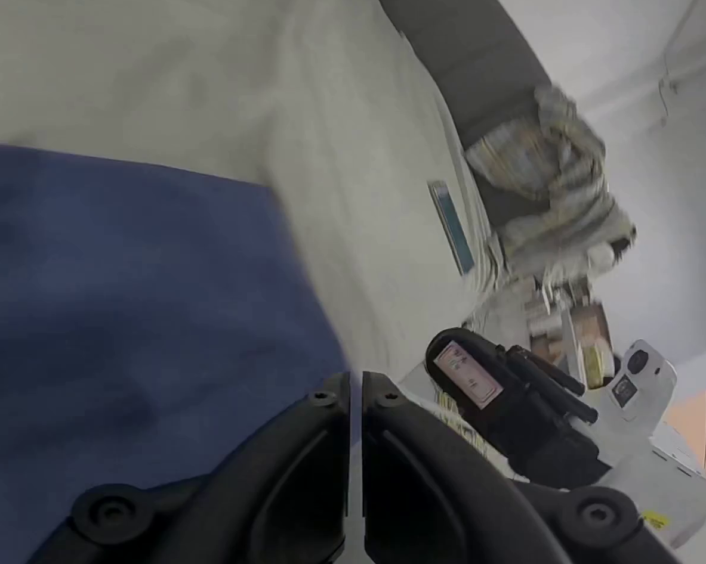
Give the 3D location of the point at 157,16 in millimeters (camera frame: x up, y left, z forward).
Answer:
(184, 144, 165)

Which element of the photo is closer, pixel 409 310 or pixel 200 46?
pixel 200 46

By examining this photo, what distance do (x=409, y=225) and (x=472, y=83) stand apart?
1.689 ft

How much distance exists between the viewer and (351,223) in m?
0.314

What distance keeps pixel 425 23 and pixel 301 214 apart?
79.7 centimetres

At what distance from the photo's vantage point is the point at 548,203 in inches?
24.93

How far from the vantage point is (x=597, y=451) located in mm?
129

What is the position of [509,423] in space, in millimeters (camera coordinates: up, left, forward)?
(-78, -82, 161)

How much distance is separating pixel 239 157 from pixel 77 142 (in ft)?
0.366

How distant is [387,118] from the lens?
0.464m

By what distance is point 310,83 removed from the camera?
12.35 inches

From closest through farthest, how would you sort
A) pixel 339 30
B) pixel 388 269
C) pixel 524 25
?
1. pixel 388 269
2. pixel 339 30
3. pixel 524 25

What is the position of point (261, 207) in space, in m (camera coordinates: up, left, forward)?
(0.050, 0.062, 0.220)

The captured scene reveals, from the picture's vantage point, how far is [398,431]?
79mm

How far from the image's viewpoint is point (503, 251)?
714 millimetres

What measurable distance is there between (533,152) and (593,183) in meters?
0.146

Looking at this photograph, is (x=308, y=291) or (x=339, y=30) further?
(x=339, y=30)

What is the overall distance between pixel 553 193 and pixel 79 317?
2.455 ft

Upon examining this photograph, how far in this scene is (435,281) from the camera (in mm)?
459

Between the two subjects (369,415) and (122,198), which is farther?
(122,198)

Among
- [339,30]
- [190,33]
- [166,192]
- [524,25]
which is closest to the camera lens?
[166,192]

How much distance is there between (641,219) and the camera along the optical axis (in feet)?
11.506

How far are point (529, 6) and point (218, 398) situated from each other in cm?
232.9
